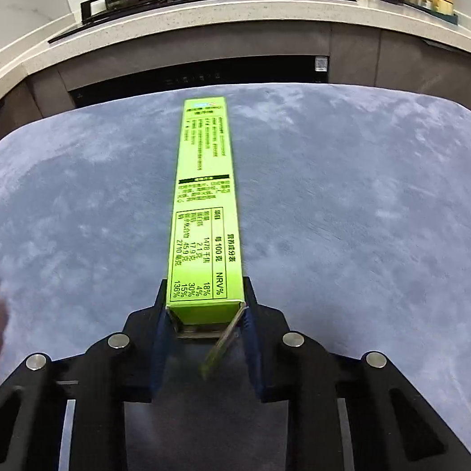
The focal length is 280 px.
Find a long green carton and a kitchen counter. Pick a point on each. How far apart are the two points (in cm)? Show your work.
Long green carton: at (205, 205), depth: about 11.6 cm
Kitchen counter: at (250, 12), depth: about 40.0 cm
Offset across the image: about 38.1 cm
Depth offset = 40.0 - 11.6 = 28.4 cm
Total distance = sqrt(offset across the image^2 + depth offset^2) = sqrt(38.1^2 + 28.4^2) = 47.5 cm
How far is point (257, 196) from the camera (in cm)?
17.0
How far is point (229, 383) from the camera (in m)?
0.10
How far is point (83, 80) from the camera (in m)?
0.52
